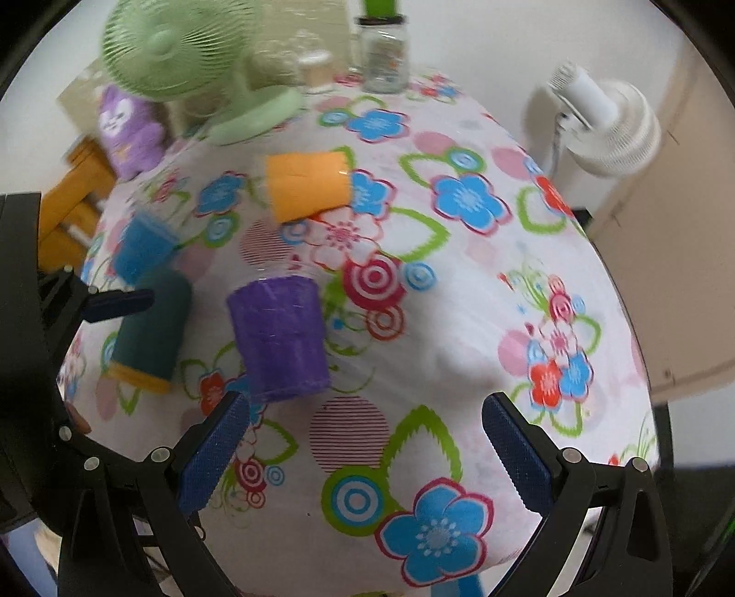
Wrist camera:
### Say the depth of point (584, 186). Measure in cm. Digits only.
81.2

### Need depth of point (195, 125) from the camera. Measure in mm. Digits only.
401

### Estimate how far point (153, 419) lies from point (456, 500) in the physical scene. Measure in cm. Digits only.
27.5

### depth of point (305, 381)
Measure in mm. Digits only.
161

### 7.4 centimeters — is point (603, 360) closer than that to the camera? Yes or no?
No

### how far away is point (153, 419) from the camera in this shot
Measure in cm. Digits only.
20.3

